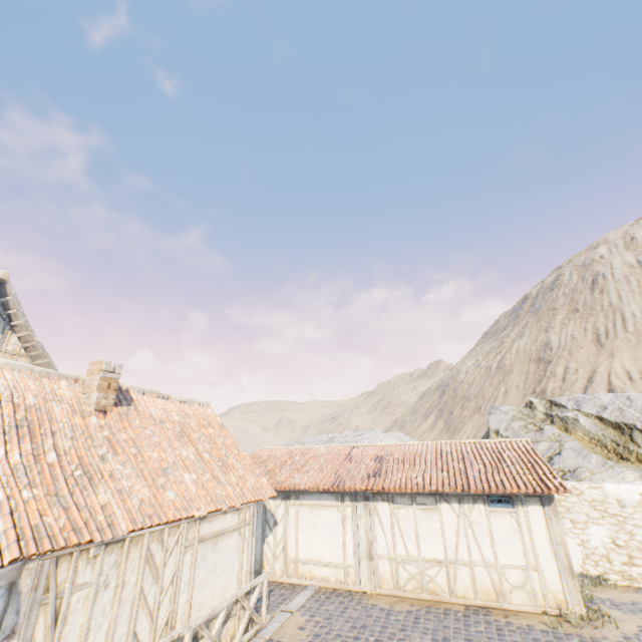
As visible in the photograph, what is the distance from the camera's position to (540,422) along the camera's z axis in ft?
64.2

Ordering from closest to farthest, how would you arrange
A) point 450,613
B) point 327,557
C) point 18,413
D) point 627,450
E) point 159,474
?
point 18,413, point 159,474, point 450,613, point 327,557, point 627,450

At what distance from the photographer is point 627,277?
5003cm

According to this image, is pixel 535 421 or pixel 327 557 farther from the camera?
pixel 535 421

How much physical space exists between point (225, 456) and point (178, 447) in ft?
5.73

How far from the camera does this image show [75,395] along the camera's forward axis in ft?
24.4

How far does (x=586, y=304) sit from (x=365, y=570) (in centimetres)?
5871

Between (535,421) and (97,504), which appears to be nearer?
(97,504)

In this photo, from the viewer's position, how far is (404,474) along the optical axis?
1107 cm

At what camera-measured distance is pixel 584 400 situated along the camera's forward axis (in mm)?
18484

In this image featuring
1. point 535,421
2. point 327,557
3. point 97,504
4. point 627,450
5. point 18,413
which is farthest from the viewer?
point 535,421

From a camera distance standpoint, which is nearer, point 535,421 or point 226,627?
point 226,627

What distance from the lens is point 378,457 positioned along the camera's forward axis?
13.0 m

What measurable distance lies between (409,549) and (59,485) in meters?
9.90

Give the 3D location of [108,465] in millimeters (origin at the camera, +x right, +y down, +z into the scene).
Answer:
(-4198, 2868, 6352)

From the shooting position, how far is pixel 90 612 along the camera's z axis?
4.86 metres

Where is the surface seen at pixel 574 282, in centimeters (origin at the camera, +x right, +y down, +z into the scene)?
(4769, -727, 6044)

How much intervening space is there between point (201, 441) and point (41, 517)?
16.4 ft

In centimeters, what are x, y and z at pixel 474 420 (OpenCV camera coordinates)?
(2204, 1428, 4594)

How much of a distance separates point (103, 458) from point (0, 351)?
27.3 feet

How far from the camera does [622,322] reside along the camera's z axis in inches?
1671

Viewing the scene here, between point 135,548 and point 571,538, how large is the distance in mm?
13855

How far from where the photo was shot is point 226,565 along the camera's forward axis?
7738mm
